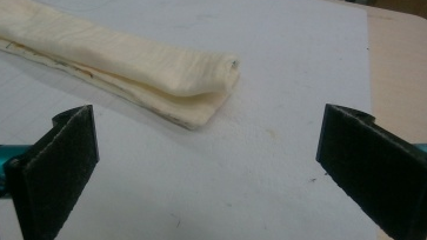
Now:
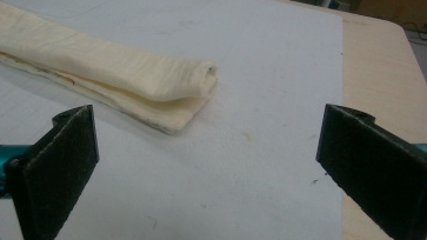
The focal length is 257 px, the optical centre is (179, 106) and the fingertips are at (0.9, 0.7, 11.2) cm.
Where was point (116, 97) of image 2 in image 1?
[136, 91]
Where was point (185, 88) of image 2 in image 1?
[209, 83]
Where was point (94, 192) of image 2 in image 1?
[114, 188]
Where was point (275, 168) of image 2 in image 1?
[303, 167]
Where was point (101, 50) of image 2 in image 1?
[120, 42]
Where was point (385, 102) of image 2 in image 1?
[415, 101]
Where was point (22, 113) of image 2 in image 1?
[41, 106]
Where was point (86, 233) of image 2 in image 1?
[107, 230]
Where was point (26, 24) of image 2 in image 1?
[43, 16]
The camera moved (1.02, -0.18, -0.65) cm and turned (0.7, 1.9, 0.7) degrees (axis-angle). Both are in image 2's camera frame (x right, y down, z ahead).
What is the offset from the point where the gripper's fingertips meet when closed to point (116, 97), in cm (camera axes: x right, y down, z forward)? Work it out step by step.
Same point in image 1: (136, 91)
Lens distortion: small
With the camera's turn undone = (136, 91) rotated by (-0.7, -1.9, -0.7) degrees = (127, 95)
Parallax in x = 127 - 116 = 11 px
Pixels from centre = 127 - 179 = -52 px
Depth = (focal length * move right - pixels from centre * move ahead) / parallax = (257 * 1.02 - (-52) * (-0.65)) / 11 = (262.14 - 33.8) / 11 = 228.34 / 11 = 20.8 cm
Right of the camera = (x - centre x) * depth / focal length = (116 - 179) * 20.8 / 257 = -5.1 cm
Down from the camera = (y - centre y) * depth / focal length = (97 - 106) * 20.8 / 257 = -0.7 cm
From the fingertips = (right, down, depth) - fingertips = (-5.1, -0.7, 20.8) - (0.9, 0.7, 11.2) = (-6.0, -1.4, 9.6) cm
Between the fingers? no
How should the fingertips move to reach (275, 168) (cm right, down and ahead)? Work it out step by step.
Same point in image 1: (303, 167)
Lens distortion: small
With the camera's turn undone = (303, 167) rotated by (-0.7, -1.9, -0.7) degrees = (294, 168)
Parallax in x = 294 - 275 = 19 px
Pixels from centre = 294 - 179 = 115 px
Depth = (focal length * move right - pixels from centre * move ahead) / parallax = (257 * 1.02 - 115 * (-0.65)) / 19 = (262.14 - (-74.75)) / 19 = 336.89 / 19 = 17.7 cm
Right of the camera = (x - centre x) * depth / focal length = (275 - 179) * 17.7 / 257 = 6.6 cm
Down from the camera = (y - centre y) * depth / focal length = (168 - 106) * 17.7 / 257 = 4.3 cm
From the fingertips = (right, down, depth) - fingertips = (6.6, 4.3, 17.7) - (0.9, 0.7, 11.2) = (5.7, 3.6, 6.5) cm
Between the fingers? no
